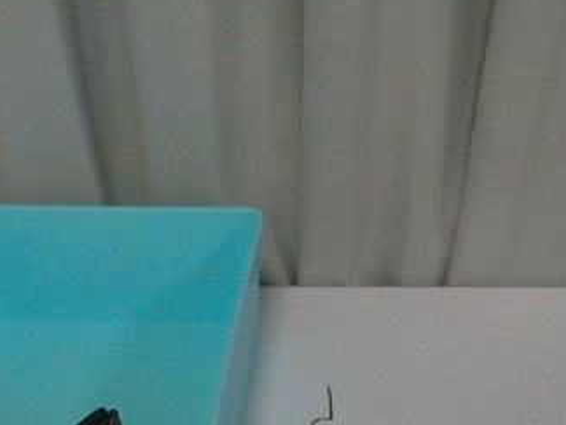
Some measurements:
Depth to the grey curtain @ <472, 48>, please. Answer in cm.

Close to 49.9 cm.

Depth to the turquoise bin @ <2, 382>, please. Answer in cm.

Close to 49.6 cm.

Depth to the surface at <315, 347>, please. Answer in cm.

Close to 52.5 cm.

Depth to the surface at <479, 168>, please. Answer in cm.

Close to 52.8 cm.

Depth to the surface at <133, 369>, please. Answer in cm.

Close to 50.4 cm.

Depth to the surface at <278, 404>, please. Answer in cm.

Close to 46.9 cm.

